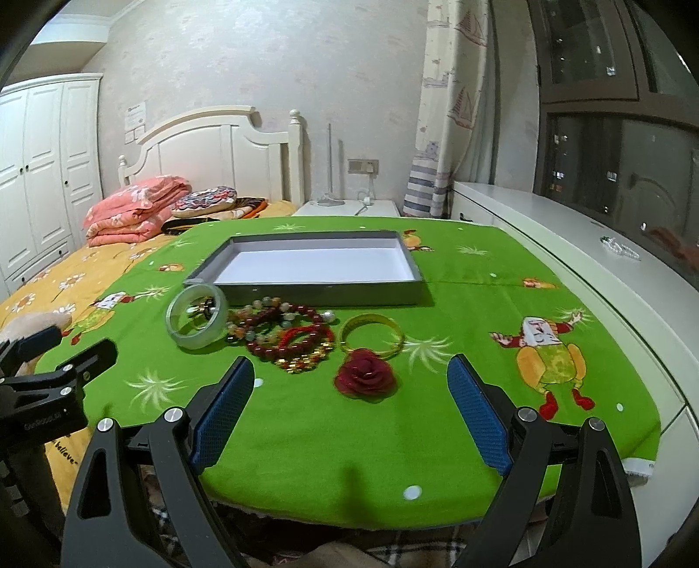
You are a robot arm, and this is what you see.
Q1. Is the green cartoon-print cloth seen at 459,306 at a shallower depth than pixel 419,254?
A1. Yes.

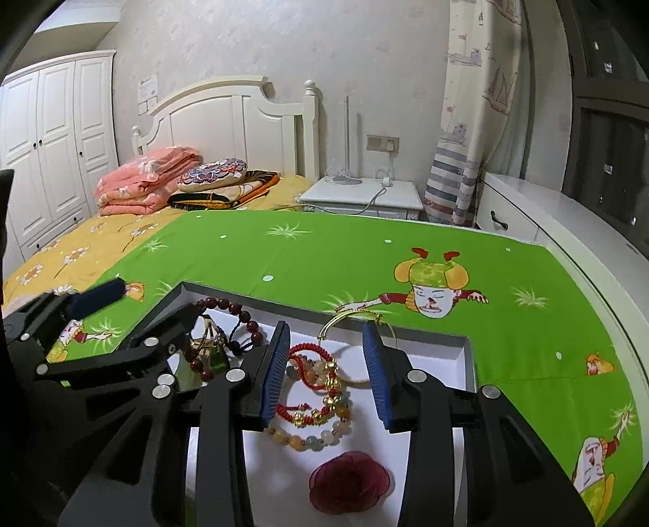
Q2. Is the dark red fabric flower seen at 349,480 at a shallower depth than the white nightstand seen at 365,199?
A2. Yes.

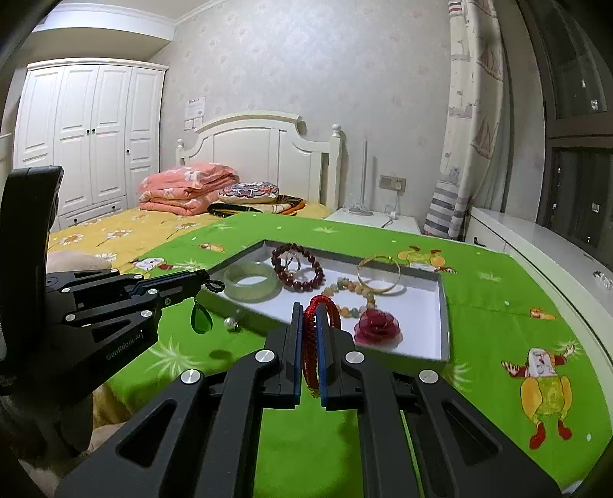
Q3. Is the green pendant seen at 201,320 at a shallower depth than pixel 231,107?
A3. Yes.

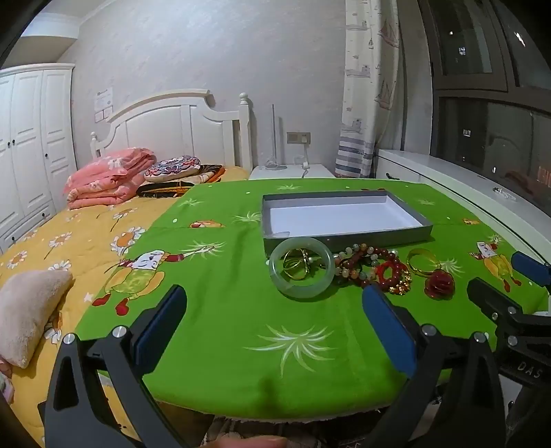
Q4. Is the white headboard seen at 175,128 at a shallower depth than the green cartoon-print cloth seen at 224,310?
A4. No.

